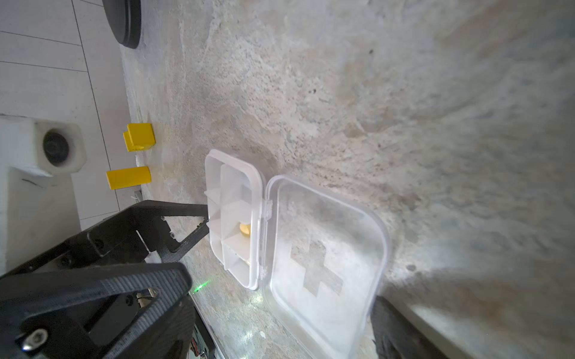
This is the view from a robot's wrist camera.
Question: Is the cross on the left or right of the gripper as seen in the photo?
Answer: right

Question: How big is the sideways gap from the hand to the yellow block at (134, 176), and which way? No need to be exact. Don't use digits.
Answer: left by twenty-six centimetres

Question: How much does the wrist need to advance for the fingertips to be even with the yellow block at (134, 176)? No need to be exact. Don't use digits.
Answer: twenty-seven centimetres

Question: How far ahead of the fingertips, along the approach axis, is the cross? No need to be exact. Don't use digits.
Answer: three centimetres

